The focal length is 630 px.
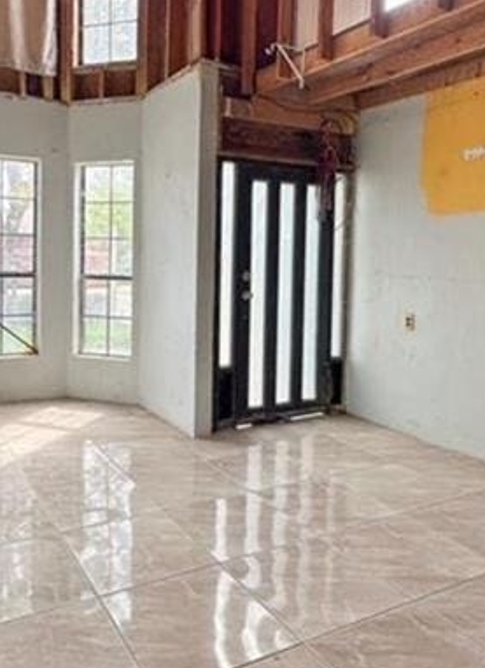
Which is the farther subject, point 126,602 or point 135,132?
point 135,132

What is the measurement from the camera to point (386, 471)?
437 cm

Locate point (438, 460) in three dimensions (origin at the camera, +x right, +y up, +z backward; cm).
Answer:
(127, -81, -465)

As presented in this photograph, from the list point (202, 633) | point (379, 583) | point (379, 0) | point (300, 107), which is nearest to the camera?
point (202, 633)

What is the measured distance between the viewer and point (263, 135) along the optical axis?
484 cm

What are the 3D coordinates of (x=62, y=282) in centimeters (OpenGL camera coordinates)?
(-163, 47, -551)

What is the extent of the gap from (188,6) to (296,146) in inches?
54.9

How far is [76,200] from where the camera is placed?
547 centimetres

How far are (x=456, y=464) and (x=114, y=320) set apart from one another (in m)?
2.88

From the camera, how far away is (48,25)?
5.06 metres

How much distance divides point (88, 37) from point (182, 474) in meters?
3.85

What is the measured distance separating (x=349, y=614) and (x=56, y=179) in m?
4.15

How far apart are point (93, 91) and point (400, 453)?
3845mm

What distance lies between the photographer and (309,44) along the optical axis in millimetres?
4378

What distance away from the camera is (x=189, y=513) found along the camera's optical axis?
11.5 feet

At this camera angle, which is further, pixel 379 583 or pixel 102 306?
pixel 102 306

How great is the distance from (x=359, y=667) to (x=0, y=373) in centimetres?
396

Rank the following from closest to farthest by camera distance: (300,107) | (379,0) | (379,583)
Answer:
(379,583) → (379,0) → (300,107)

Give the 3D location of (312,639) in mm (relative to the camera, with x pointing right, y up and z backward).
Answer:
(226, -1069, -2511)

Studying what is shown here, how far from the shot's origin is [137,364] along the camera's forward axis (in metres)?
5.55

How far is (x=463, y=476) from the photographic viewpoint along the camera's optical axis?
172 inches

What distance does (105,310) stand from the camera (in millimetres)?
5629
